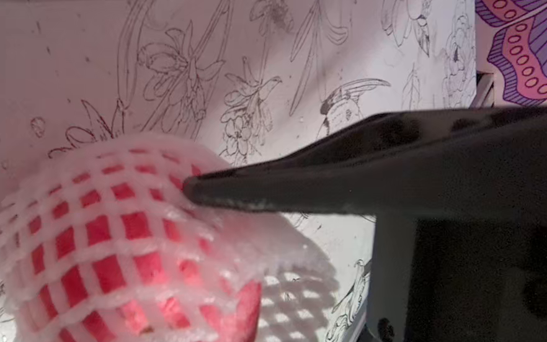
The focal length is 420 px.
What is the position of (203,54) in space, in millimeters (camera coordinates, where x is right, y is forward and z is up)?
(-34, 193, 50)

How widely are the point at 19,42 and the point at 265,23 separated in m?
0.14

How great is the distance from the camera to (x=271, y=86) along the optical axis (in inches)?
9.47

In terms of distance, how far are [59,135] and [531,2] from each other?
1.892ft

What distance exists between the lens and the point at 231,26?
0.679 feet

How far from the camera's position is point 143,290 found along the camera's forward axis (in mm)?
92

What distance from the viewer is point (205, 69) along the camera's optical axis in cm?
19.6

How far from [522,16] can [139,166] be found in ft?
1.90

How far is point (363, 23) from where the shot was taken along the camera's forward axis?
0.32m

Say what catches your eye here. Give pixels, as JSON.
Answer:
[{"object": "foam net", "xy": [104, 220]}]

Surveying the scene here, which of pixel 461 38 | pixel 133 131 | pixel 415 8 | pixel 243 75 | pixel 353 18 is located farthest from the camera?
pixel 461 38

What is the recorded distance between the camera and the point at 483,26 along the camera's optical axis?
1.972ft

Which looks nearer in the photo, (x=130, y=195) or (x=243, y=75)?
(x=130, y=195)

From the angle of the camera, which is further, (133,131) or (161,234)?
(133,131)

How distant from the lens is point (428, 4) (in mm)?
419

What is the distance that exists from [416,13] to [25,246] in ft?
1.24

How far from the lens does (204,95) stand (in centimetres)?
19.7

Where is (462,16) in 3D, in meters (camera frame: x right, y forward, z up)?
(0.184, 0.503, 0.148)
